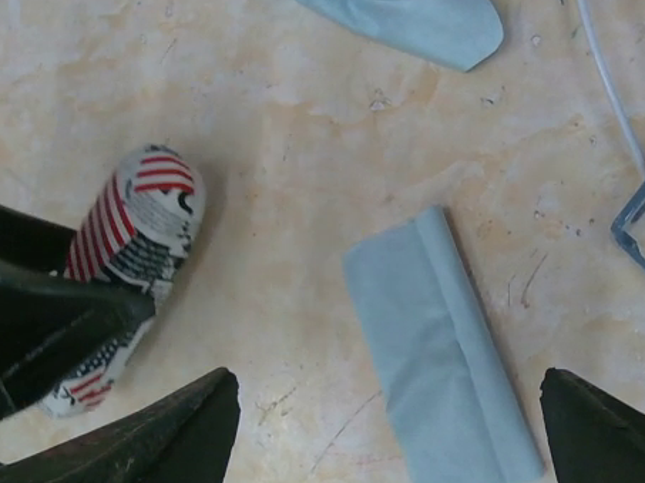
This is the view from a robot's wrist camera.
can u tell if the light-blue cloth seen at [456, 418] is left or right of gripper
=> Right
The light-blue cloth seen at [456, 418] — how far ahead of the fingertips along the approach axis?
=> 52 mm
